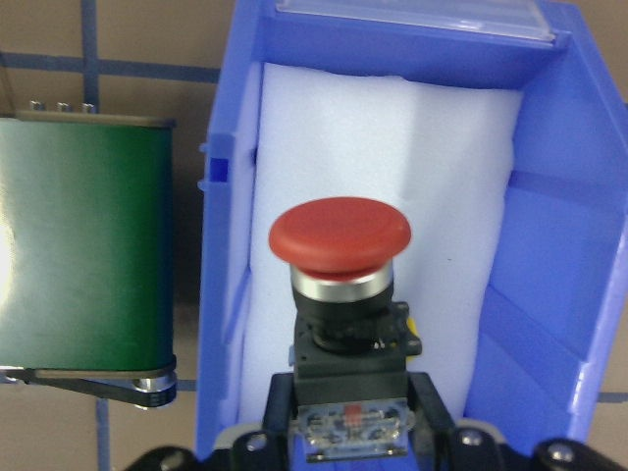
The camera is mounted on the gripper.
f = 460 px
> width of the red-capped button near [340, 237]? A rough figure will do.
approx. 4 cm
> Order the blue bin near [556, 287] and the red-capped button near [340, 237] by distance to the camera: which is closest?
the red-capped button
